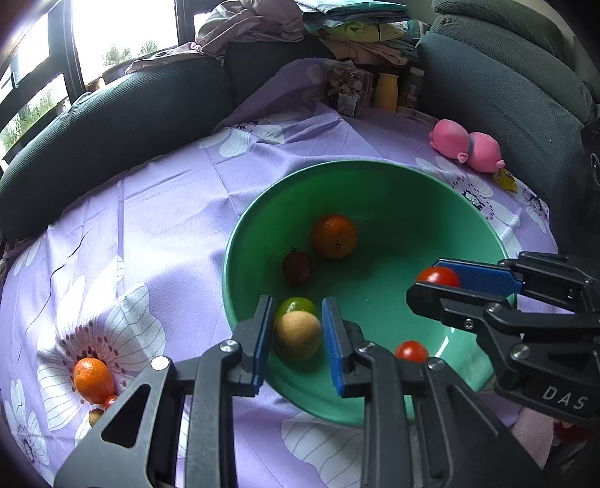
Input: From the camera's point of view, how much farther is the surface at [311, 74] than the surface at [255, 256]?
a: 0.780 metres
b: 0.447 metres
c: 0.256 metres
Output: c
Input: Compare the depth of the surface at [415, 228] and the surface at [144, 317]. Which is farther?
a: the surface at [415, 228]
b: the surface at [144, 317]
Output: a
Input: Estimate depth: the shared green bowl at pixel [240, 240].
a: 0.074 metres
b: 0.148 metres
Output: b
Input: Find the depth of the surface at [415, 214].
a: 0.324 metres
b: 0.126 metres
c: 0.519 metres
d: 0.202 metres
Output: d
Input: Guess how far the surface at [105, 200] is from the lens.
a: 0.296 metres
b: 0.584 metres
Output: a
